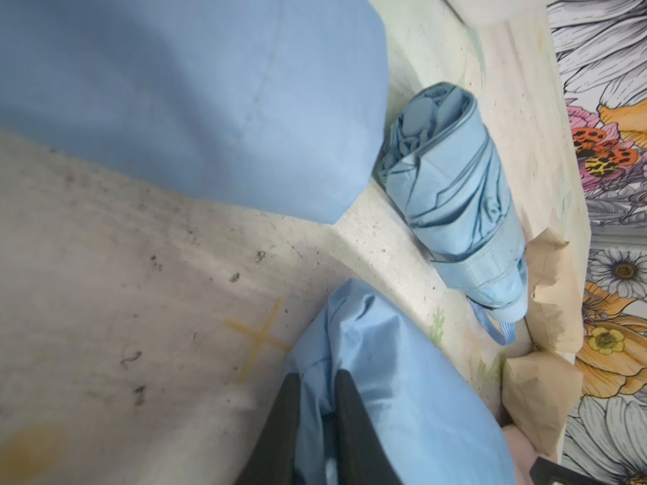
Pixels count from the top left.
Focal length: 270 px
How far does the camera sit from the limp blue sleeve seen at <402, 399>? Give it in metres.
0.094 m
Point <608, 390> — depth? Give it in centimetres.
62.6 cm
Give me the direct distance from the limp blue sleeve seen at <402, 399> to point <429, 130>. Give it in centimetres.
10.0 cm
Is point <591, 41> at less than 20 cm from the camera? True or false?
False
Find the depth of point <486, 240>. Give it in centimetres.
14.0 cm
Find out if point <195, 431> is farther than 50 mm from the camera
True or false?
True
